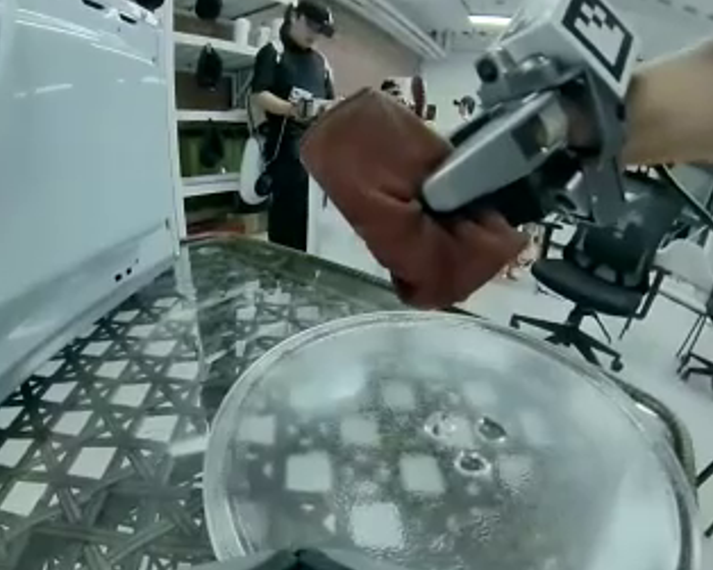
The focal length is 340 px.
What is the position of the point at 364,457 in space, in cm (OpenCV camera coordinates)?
(0.6, 8.8, 16.2)

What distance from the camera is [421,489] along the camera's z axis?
0.146 m

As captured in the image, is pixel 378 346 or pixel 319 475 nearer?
pixel 319 475

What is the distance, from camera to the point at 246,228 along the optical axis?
2558 mm

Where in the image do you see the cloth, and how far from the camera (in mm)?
(389, 189), 201 mm

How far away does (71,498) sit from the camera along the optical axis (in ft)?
0.349

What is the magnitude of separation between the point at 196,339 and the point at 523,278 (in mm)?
3045

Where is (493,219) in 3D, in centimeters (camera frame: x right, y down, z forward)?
(8.1, -4.1, 21.0)

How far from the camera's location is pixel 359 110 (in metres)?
0.193

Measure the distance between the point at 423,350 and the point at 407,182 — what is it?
115mm

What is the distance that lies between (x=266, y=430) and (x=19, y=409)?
175 millimetres

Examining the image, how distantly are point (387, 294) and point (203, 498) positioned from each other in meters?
0.292

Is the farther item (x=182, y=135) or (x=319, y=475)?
(x=182, y=135)

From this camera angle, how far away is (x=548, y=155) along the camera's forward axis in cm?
20.7

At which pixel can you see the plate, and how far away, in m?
(448, 459), 0.167 m

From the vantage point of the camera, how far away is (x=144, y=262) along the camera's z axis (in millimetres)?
280

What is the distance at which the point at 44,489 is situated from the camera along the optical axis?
106 mm

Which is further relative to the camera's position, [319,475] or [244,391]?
[244,391]

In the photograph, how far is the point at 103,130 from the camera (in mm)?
179
